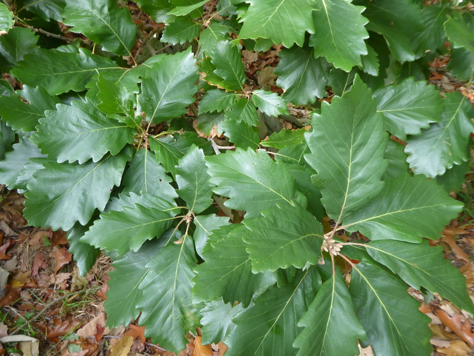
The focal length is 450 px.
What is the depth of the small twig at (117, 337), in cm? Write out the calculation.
Opposite edges: (99, 345), (165, 349)
True size ≈ 15.0 cm
Size in pixels = √((165 − 99)² + (349 − 345)²) = 66 px
Depth = focal length × true size / size in pixels = 450 × 15.0 / 66 = 102.3 cm
